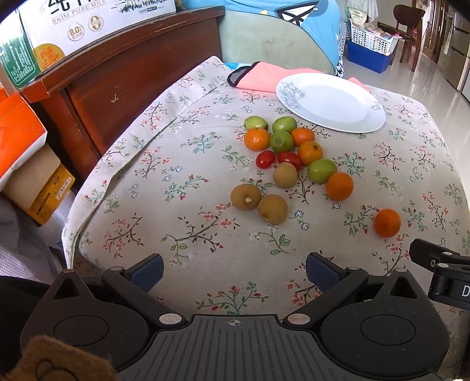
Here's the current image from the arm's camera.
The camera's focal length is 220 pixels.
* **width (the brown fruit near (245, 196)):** 3.1 cm
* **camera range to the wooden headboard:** 23.5 cm
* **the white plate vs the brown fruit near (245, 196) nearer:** the brown fruit
